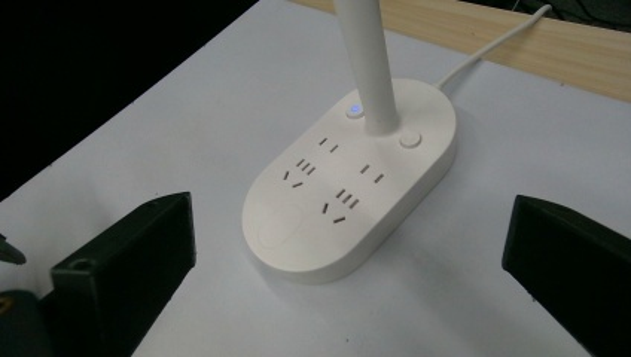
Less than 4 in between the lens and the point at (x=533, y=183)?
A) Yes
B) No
B) No
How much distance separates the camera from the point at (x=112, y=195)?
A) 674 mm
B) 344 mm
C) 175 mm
B) 344 mm
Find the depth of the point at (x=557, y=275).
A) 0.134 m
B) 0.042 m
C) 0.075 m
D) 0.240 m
C) 0.075 m
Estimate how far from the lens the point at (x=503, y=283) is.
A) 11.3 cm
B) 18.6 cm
B) 18.6 cm
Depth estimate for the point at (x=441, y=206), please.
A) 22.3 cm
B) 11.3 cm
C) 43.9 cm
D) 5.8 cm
A) 22.3 cm
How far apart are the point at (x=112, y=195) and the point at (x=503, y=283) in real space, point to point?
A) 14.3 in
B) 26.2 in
A) 14.3 in
